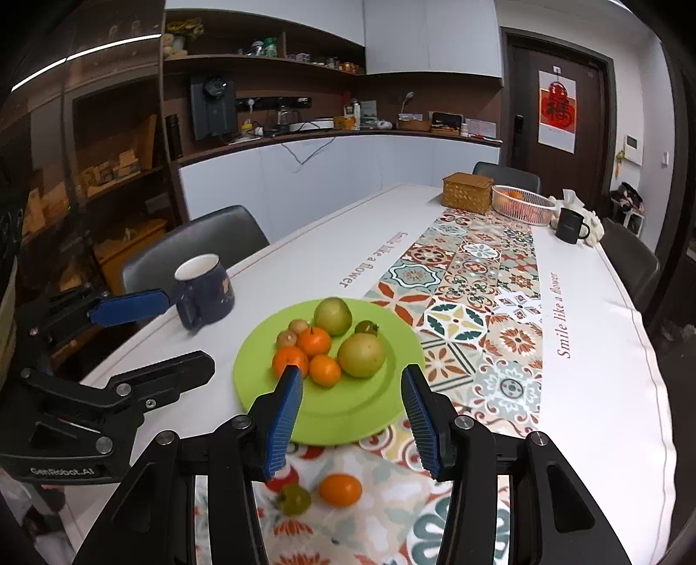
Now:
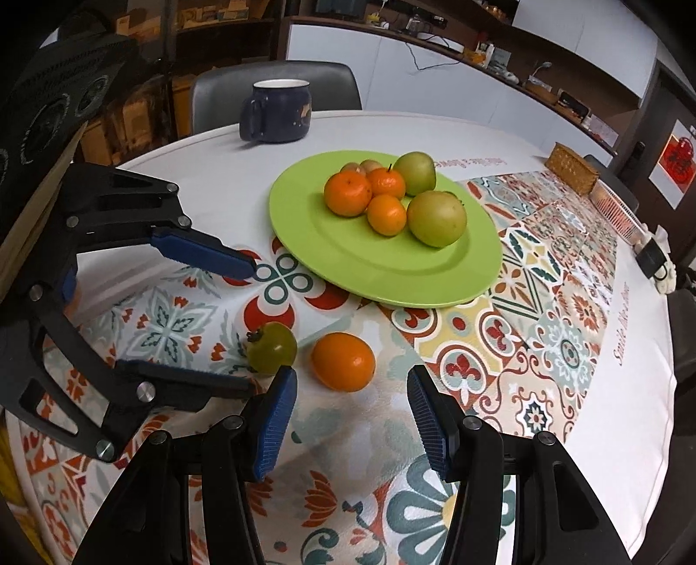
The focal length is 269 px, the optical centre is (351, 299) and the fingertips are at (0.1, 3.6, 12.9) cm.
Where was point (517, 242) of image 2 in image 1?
[436, 320]
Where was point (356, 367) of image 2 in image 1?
[350, 490]
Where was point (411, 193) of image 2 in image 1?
[336, 334]
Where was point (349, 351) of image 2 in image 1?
[341, 483]
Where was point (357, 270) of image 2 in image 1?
[323, 425]
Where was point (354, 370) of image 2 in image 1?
[349, 492]
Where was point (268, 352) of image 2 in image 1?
[294, 504]
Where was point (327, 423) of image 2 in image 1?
[349, 526]
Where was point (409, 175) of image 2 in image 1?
[328, 324]
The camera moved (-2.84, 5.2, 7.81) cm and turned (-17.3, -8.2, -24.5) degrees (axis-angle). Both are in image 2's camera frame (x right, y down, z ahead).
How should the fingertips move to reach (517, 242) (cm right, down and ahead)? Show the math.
Match in image 1: (436, 320)
Lens distortion: too large to triangulate
Estimated depth ≈ 27.6 cm
Right of the camera ≈ 20.1 cm
Down from the camera ≈ -6.9 cm
Offset = (right, down, depth) − fingertips = (20.1, -6.9, 27.6) − (0.1, 3.6, 12.9) = (20.0, -10.5, 14.7) cm
Between the fingers? no
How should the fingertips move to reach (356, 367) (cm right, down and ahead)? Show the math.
Match in image 1: (350, 490)
Lens distortion: too large to triangulate
Estimated depth ≈ 13.2 cm
Right of the camera = (x − centre x) × depth / focal length = (356 − 351) × 13.2 / 269 = 0.2 cm
Down from the camera = (y − centre y) × depth / focal length = (367 − 299) × 13.2 / 269 = 3.3 cm
Offset = (right, down, depth) − fingertips = (0.2, 3.3, 13.2) − (0.1, 3.6, 12.9) = (0.1, -0.3, 0.3) cm
Between the fingers? yes
